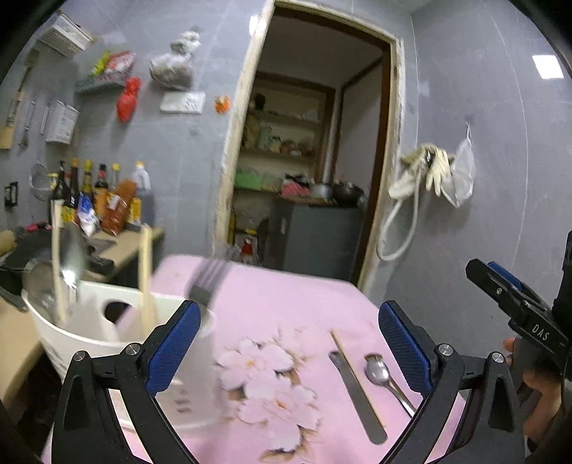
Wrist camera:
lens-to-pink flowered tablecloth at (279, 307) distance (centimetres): 38.8
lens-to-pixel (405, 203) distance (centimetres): 93.1
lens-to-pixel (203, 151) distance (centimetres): 73.0
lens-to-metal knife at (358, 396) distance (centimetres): 21.0
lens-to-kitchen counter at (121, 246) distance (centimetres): 51.4
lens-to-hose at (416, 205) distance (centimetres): 79.4
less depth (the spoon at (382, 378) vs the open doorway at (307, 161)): spoon
